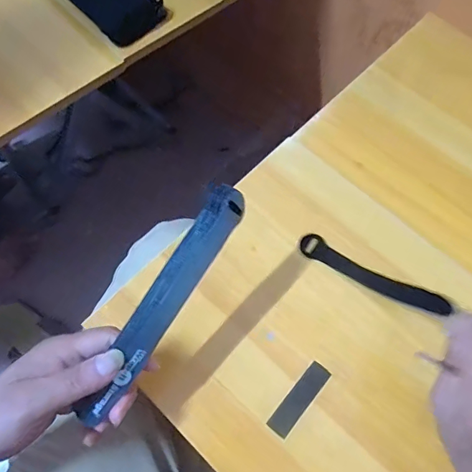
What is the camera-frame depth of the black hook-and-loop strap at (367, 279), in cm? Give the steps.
Opposite edges: (300, 240), (450, 314)
Actual size parallel to the image plane ≈ 16.6 cm
Size in the image = √((450 − 300)² + (314 − 240)²) = 167 px
Focal length ≈ 420 px
Distance = focal length × actual size / size in the image = 420 × 16.6 / 167 = 41.7 cm
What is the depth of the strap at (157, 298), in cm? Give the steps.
Opposite edges: (237, 189), (83, 424)
Actual size parallel to the image plane ≈ 20.7 cm
Size in the image = √((237 − 83)² + (424 − 189)²) = 281 px
Distance = focal length × actual size / size in the image = 420 × 20.7 / 281 = 30.9 cm
